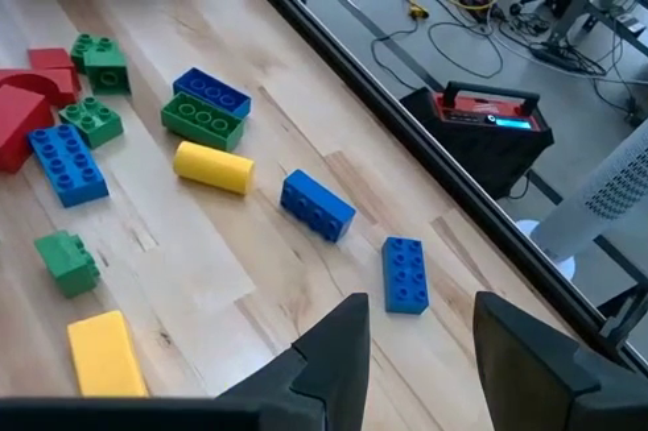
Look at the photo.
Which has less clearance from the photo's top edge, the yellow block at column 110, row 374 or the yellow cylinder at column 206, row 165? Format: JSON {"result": "the yellow cylinder"}
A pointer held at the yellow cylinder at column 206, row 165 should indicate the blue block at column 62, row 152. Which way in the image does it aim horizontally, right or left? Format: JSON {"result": "left"}
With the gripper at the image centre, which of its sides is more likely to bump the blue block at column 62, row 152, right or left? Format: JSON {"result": "left"}
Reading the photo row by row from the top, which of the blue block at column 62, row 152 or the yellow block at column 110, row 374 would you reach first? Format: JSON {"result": "the blue block"}
